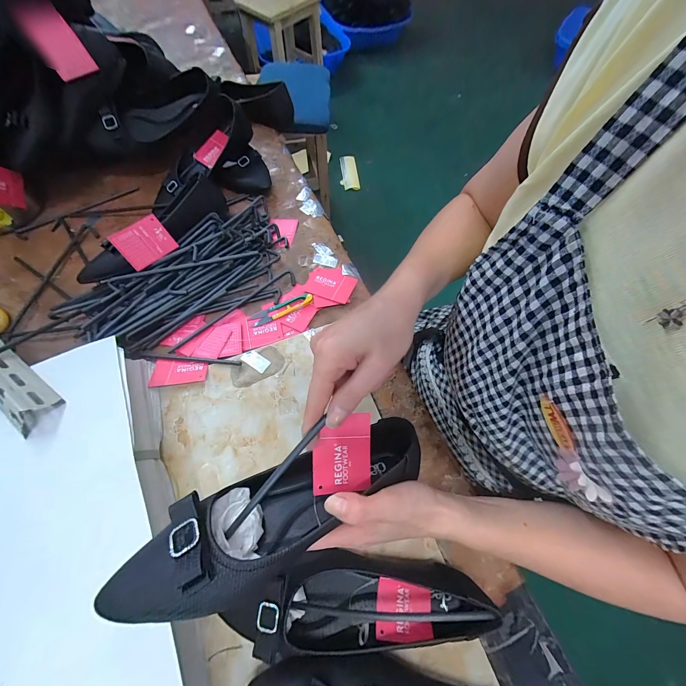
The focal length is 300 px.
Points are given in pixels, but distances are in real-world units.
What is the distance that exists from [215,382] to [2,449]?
0.686 feet

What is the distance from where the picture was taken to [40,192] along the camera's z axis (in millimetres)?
528

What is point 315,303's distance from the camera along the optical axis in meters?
0.46

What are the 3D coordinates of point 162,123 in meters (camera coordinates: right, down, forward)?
(-0.331, -0.404, 0.547)

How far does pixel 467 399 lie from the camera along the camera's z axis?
299mm

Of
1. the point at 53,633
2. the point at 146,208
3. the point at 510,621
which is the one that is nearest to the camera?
the point at 53,633

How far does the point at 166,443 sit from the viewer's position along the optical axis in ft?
1.22

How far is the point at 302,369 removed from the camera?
0.42 metres

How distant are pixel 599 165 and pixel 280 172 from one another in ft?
1.88

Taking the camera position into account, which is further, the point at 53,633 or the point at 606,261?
the point at 53,633

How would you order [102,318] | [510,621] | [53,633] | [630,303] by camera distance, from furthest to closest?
[102,318] > [510,621] > [53,633] > [630,303]

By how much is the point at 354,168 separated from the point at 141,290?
63.32 inches

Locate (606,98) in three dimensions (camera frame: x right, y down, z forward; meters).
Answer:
(0.155, -0.144, 0.176)

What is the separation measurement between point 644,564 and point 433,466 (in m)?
0.19

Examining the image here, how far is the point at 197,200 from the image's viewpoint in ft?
1.60

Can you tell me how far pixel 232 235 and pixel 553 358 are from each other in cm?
47.0

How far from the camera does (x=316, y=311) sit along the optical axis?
457 mm

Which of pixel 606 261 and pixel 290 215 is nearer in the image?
pixel 606 261

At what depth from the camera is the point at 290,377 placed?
1.349 feet

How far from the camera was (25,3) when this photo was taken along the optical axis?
37.0cm

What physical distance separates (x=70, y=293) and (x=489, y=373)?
2.022 feet

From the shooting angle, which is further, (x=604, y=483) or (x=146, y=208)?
(x=146, y=208)

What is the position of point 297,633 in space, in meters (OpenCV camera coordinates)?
(-0.045, 0.286, 0.293)
